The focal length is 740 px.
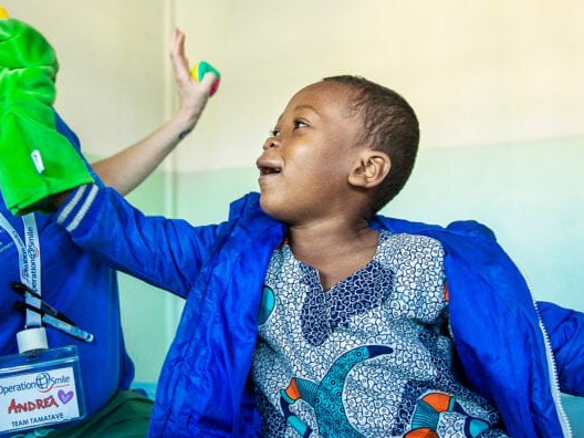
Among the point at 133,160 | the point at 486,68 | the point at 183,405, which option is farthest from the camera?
the point at 486,68

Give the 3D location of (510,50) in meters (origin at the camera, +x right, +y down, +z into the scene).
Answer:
(1.04, -0.82, 3.74)

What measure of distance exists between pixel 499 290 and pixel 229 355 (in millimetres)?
448

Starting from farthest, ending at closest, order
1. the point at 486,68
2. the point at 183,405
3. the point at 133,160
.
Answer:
the point at 486,68 → the point at 133,160 → the point at 183,405

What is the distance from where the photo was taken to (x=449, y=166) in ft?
12.5

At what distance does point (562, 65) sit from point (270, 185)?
2710mm

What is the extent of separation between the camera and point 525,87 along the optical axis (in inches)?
146

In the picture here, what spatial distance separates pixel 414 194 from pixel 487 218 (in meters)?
0.36

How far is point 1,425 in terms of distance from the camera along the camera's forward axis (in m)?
1.15

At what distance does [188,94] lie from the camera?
5.18ft

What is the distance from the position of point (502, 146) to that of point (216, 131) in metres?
1.54

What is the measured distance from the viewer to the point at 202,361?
125 centimetres

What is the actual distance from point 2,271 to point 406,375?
695 millimetres

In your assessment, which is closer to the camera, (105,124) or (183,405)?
(183,405)

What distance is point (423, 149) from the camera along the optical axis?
12.6 feet

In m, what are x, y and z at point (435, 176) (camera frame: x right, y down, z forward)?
(0.70, -0.21, 3.81)

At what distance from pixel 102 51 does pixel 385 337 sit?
3.05m

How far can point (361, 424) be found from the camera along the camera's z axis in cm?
115

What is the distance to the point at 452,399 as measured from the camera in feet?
3.94

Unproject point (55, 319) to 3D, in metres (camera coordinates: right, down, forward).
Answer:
(-0.41, 0.17, 1.25)

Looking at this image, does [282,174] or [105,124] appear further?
[105,124]

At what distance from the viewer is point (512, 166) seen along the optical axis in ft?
12.2

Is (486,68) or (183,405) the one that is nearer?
(183,405)
